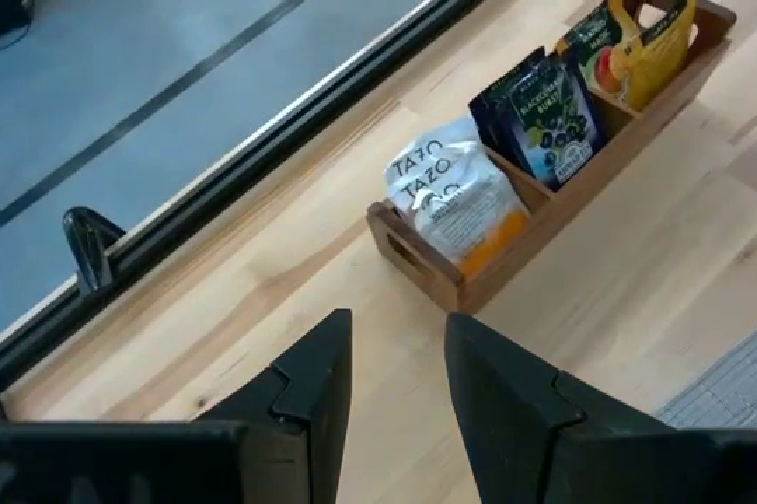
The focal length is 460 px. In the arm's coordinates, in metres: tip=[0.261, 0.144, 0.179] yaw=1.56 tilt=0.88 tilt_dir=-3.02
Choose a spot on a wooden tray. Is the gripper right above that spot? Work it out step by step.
Wooden tray: at (475, 280)
Where the gripper would land: (431, 440)
Gap right in the picture ≈ 0.031 m
Gap up in the picture ≈ 0.077 m
Picture right, in the arm's axes = (cos(yaw), sin(yaw)) = (cos(1.56), sin(1.56)) = (0.011, 1.000)
Picture up, in the arm's axes = (-sin(yaw), cos(yaw)) = (-1.000, 0.011)
Move = gap right × picture right + gap up × picture up = 0.031 × (0.011, 1.000) + 0.077 × (-1.000, 0.011) = (-0.077, 0.032) m
Target = tip + move = (0.261, 0.144) + (-0.077, 0.032) = (0.184, 0.176) m
Distance to move = √((-0.077)² + 0.032²) = 0.083 m
Lined up (within 0.02 m)? 0.083 ≥ 0.02, so no
